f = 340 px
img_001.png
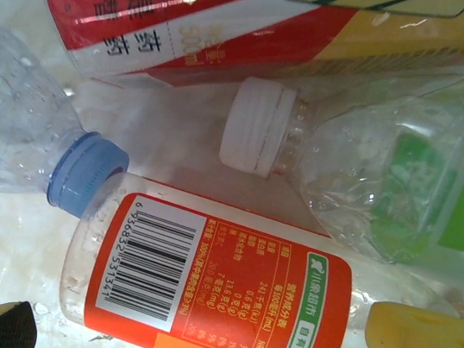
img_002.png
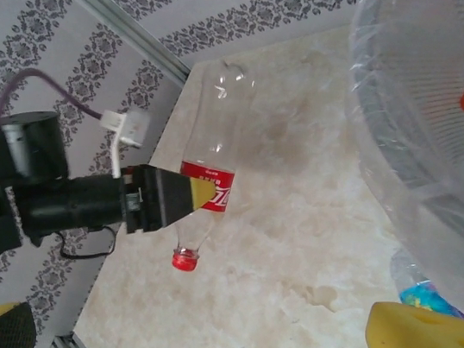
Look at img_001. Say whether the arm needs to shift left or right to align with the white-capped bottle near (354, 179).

right

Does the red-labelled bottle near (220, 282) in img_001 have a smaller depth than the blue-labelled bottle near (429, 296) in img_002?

yes

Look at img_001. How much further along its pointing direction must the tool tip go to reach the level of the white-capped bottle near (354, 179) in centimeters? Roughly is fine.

2cm

